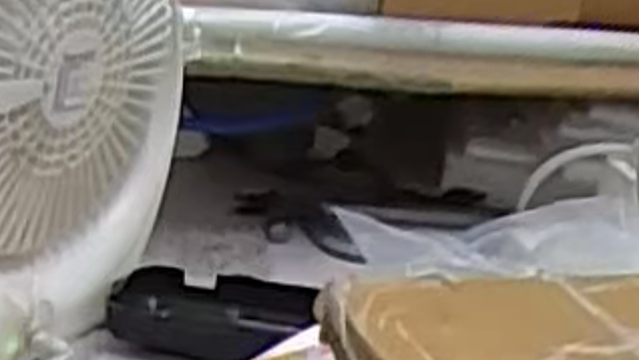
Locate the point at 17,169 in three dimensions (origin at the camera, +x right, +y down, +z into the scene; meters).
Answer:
(-0.130, -0.004, 0.576)

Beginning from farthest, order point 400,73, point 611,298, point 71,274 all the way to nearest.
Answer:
point 400,73, point 71,274, point 611,298

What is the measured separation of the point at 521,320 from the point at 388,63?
379mm

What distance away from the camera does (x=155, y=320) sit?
0.634 m

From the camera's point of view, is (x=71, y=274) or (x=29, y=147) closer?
(x=29, y=147)

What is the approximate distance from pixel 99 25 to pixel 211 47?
0.424 feet

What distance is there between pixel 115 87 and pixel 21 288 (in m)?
0.100

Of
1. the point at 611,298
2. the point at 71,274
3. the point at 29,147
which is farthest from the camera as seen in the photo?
the point at 71,274

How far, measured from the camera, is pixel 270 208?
0.827m

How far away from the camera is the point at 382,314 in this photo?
0.361 m

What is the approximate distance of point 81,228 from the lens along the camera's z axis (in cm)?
63.0

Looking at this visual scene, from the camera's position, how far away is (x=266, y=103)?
0.839 meters

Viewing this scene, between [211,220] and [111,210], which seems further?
[211,220]

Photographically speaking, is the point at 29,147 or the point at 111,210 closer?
the point at 29,147

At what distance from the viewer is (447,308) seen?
1.209ft

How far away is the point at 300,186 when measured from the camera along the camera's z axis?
34.03 inches

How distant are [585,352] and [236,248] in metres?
0.447

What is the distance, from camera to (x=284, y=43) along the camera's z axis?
71.6cm

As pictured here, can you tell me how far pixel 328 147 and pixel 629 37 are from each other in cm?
23.2

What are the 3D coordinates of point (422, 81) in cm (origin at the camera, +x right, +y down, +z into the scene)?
(5.7, -5.5, 74.9)

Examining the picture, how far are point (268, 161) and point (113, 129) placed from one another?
0.309m

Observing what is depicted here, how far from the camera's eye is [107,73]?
60.4cm

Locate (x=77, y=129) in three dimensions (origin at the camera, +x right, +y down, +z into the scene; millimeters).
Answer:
(-108, -22, 598)
